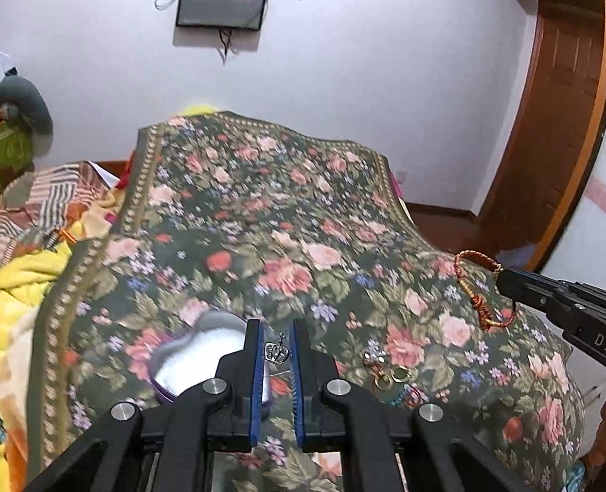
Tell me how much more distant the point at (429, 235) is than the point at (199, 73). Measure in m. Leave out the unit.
0.636
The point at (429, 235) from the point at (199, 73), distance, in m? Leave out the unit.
1.607
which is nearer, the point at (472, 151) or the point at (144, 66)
point at (144, 66)
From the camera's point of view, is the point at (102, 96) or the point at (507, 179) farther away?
point at (507, 179)
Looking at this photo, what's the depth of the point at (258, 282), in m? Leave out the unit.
0.302
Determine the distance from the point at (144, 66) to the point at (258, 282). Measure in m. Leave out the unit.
1.339
